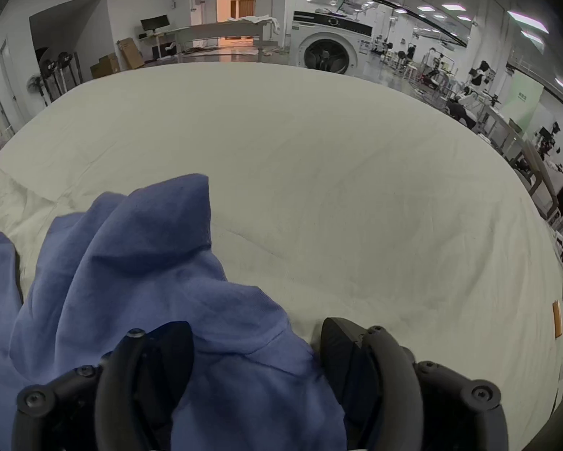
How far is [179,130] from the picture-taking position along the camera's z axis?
0.672 ft

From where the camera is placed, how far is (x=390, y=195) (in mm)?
176

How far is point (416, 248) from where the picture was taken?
0.489 feet

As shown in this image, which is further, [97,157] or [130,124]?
[130,124]

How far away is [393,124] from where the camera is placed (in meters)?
0.29

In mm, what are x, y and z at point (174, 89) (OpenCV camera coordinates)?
(-199, -267, 305)

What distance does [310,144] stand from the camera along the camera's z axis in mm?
206

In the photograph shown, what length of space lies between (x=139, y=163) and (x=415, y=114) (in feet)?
1.72

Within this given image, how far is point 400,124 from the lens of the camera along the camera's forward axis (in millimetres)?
294

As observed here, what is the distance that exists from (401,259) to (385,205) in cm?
5.1

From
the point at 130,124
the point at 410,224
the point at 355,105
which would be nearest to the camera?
the point at 410,224

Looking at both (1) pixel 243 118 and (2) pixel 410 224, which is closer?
(2) pixel 410 224

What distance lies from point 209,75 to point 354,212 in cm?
44.0

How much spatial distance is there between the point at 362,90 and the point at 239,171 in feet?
1.35

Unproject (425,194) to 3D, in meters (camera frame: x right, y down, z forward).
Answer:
(0.154, -0.034, 0.186)

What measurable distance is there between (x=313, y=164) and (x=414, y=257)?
120 mm

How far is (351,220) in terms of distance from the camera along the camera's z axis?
15.5 cm

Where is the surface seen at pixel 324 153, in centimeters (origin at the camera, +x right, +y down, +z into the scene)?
(4.5, -7.2, 19.8)

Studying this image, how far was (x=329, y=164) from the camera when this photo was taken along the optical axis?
189 millimetres

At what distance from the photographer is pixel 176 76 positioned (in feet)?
1.22

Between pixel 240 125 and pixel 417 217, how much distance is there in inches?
8.21

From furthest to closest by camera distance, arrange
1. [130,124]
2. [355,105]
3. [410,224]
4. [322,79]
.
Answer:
[322,79] > [355,105] > [130,124] > [410,224]

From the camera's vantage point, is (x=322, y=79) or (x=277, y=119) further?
(x=322, y=79)
